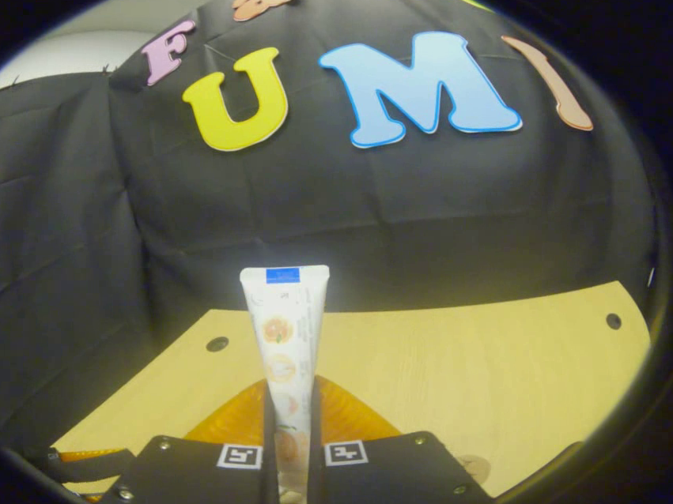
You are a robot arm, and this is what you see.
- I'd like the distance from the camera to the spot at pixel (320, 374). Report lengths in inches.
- 14.3 in.
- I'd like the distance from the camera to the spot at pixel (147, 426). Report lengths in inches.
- 8.8 in.
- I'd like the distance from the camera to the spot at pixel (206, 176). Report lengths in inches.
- 24.0 in.
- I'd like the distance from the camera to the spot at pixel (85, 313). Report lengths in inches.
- 19.0 in.
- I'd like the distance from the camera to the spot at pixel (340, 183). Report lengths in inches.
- 20.9 in.
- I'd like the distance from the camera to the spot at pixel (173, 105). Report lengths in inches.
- 22.0 in.
